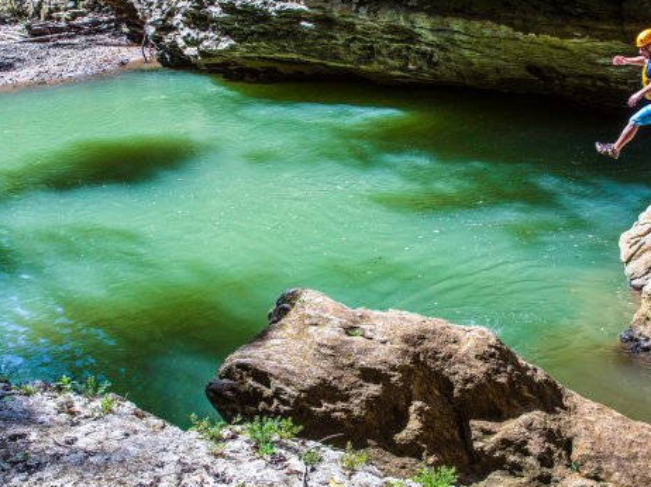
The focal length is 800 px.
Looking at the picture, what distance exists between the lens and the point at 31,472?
3.82m

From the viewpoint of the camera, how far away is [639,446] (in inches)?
164

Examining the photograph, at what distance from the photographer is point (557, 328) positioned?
6.17m

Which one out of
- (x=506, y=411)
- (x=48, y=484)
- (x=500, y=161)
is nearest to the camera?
(x=48, y=484)

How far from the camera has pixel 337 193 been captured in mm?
9322

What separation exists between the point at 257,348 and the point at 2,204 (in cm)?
633

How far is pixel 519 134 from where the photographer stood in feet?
36.3

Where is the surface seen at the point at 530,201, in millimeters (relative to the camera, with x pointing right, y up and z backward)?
(2254, 456, -8639)

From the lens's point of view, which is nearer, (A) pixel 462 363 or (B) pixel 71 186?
(A) pixel 462 363

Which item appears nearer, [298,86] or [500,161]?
[500,161]

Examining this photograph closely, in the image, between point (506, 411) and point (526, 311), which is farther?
point (526, 311)

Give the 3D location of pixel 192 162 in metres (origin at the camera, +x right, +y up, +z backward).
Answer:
(-1.76, 1.08, -10.86)

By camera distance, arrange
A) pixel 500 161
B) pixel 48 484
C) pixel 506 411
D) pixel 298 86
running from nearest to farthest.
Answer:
pixel 48 484, pixel 506 411, pixel 500 161, pixel 298 86

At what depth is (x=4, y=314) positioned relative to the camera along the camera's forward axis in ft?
23.2

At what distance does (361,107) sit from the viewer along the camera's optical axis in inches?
507

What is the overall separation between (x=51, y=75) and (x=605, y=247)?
41.7 ft

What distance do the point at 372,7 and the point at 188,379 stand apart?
7.79m

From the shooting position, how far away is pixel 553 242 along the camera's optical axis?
7575mm

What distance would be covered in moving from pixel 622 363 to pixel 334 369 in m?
2.47

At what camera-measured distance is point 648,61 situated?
5900 millimetres

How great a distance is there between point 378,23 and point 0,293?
7024 millimetres

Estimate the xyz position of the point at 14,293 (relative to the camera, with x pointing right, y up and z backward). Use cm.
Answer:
(-277, -44, -745)

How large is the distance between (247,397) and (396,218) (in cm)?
434
